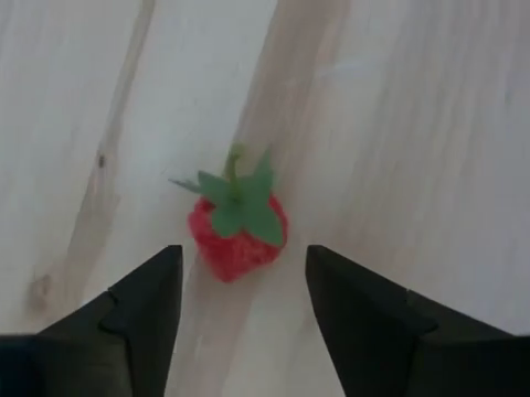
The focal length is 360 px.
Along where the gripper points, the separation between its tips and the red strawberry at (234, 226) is 2.0 cm.
